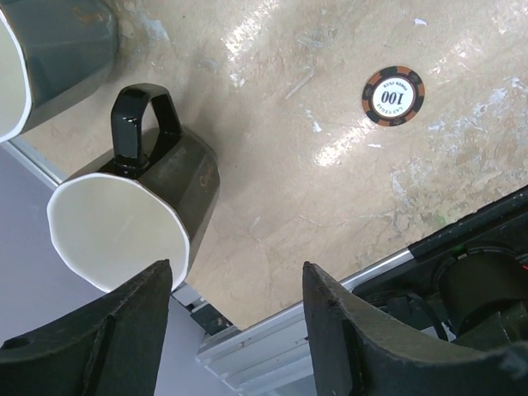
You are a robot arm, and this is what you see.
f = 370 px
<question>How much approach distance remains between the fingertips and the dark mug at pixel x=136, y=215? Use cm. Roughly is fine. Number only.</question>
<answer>6</answer>
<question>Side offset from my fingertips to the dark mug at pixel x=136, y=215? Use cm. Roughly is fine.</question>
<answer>left: 6</answer>
